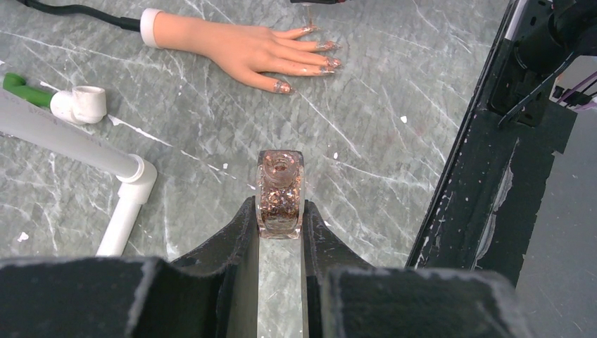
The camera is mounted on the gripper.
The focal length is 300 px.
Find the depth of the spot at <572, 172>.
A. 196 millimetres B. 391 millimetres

B.

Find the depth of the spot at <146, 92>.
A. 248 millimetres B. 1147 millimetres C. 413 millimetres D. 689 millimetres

C.

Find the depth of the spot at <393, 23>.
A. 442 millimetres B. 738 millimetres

A.

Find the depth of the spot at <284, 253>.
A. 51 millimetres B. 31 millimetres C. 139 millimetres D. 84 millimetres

D.

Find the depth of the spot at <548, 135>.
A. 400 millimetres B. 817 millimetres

A.

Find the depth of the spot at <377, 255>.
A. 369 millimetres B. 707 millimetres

A.

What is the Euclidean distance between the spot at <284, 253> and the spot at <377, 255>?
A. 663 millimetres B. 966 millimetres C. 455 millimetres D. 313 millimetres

D.

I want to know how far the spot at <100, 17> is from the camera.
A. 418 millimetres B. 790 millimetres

A.

